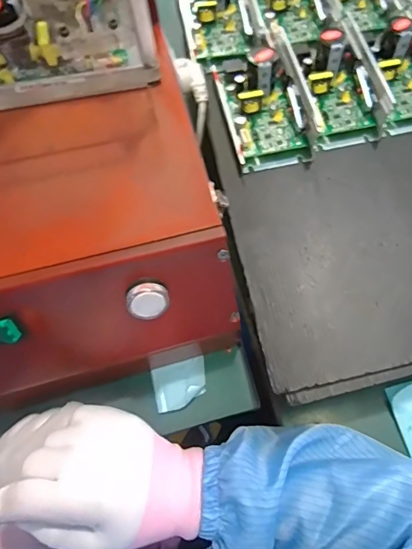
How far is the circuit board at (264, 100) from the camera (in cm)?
42.1
